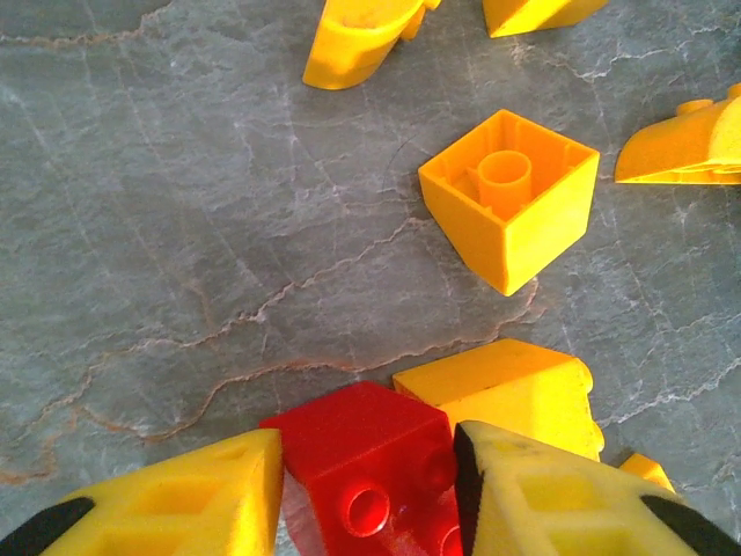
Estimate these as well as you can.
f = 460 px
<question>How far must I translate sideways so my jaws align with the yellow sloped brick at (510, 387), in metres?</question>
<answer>Right by 0.031 metres</answer>
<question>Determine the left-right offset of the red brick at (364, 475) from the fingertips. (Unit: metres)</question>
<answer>Left by 0.001 metres</answer>
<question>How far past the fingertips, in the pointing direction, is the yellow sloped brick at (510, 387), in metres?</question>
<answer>0.013 metres</answer>
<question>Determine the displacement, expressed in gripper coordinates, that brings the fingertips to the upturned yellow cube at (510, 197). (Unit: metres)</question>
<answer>Right by 0.034 metres, up by 0.041 metres, forward by 0.040 metres</answer>
